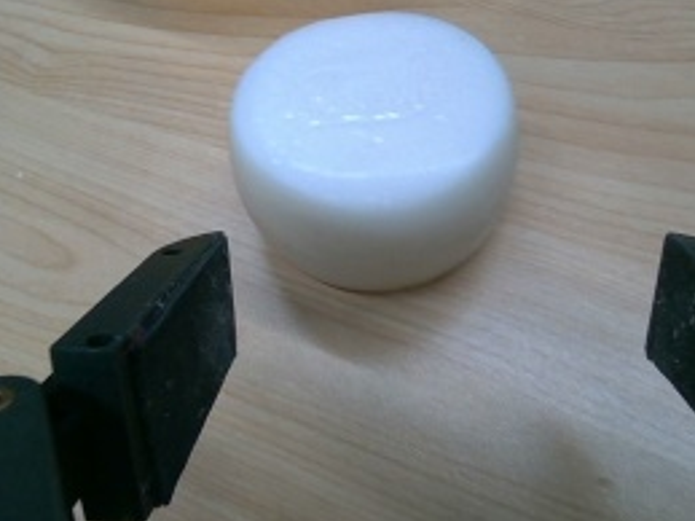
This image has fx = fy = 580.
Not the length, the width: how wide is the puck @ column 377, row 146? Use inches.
2.3
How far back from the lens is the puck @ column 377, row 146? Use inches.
4.6
